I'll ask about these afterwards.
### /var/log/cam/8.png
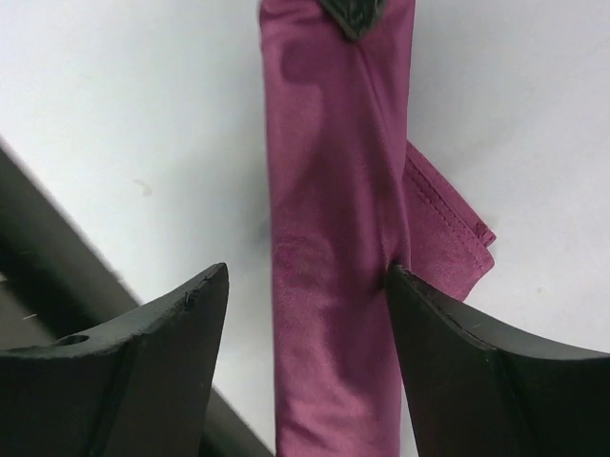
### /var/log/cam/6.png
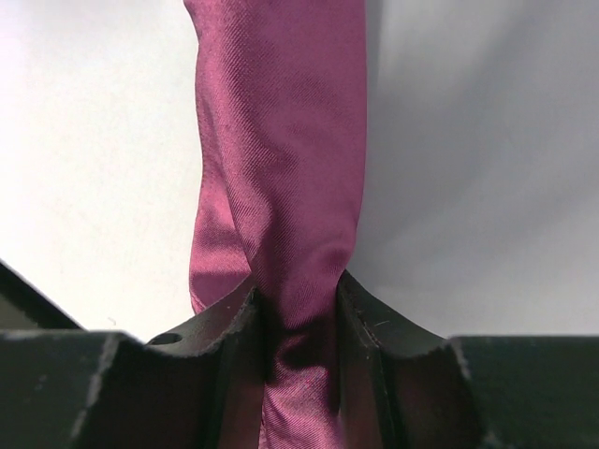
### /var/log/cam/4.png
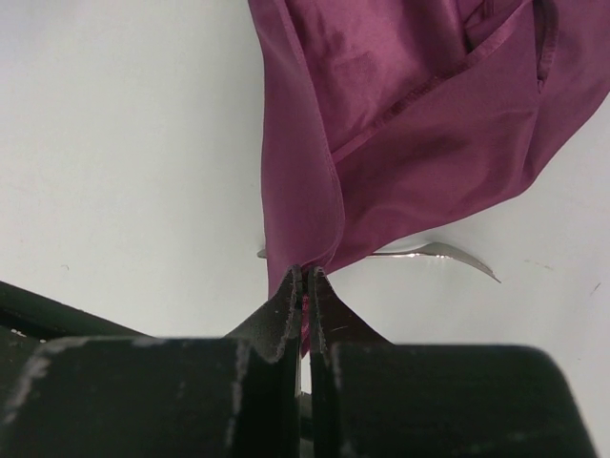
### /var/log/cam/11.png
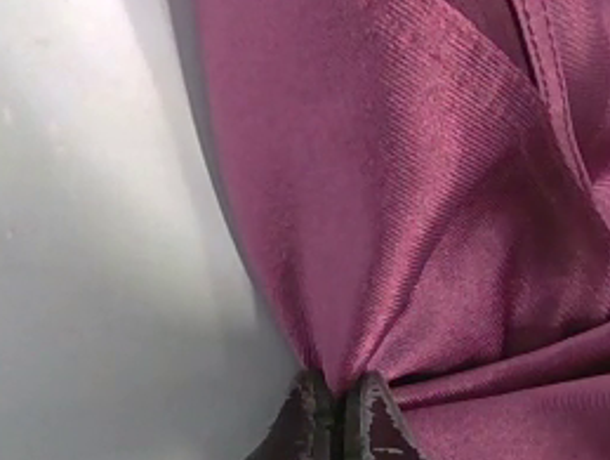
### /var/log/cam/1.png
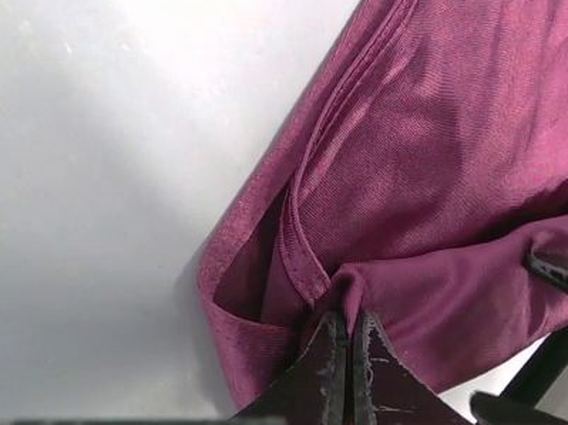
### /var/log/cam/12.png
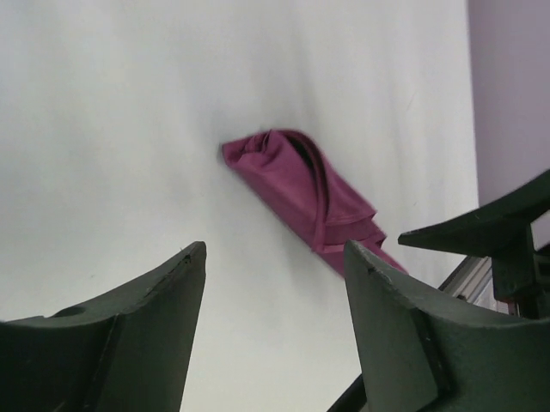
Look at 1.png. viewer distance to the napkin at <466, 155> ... 0.17 meters
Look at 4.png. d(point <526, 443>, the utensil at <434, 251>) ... 0.30 meters
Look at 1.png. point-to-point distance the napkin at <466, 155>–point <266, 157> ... 0.08 meters
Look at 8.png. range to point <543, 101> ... 0.17 meters
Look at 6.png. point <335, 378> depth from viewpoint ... 0.12 meters
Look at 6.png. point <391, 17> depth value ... 0.12 meters
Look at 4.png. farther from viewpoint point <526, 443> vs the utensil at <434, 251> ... the utensil at <434, 251>
